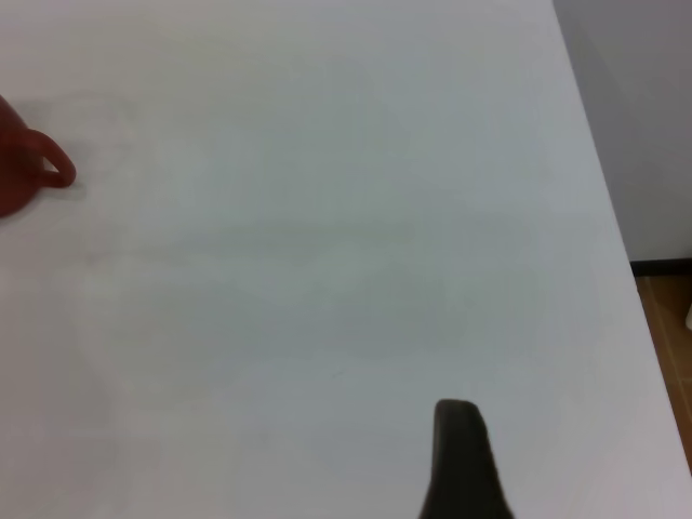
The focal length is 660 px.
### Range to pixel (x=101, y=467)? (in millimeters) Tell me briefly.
Pixel (x=101, y=467) sits about 447 millimetres away.

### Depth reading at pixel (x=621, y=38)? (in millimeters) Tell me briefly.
Approximately 886 millimetres.

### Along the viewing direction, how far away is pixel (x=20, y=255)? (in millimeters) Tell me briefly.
The depth is 530 millimetres.

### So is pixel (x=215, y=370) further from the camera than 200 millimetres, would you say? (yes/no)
Yes

